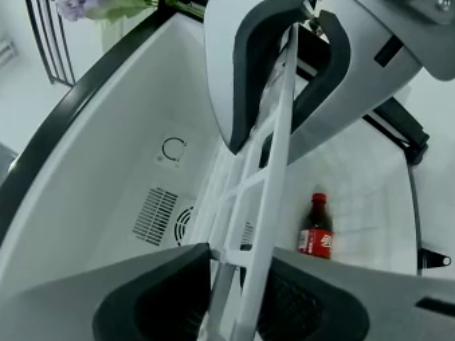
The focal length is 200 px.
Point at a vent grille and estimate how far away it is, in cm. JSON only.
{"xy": [155, 215], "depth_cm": 30.9}
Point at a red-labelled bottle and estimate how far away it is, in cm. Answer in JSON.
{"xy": [316, 236], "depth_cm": 33.8}
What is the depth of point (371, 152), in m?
0.309
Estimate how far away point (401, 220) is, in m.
0.249
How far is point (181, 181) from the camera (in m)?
0.349
